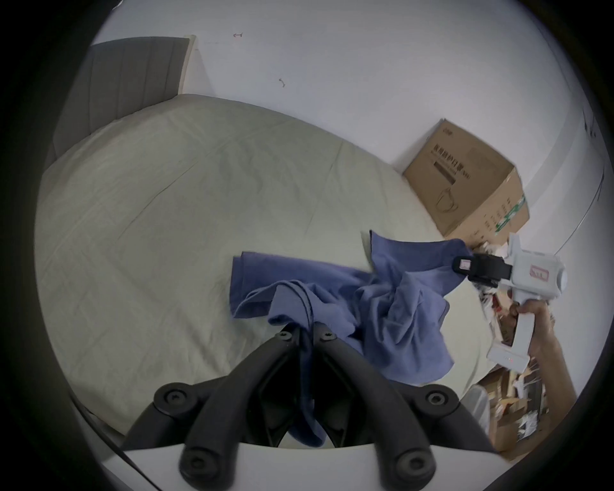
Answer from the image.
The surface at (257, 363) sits 0.065 m from the camera.
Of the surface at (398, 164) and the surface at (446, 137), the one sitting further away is the surface at (398, 164).
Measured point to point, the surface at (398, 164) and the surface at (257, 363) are 1.303 m apart.
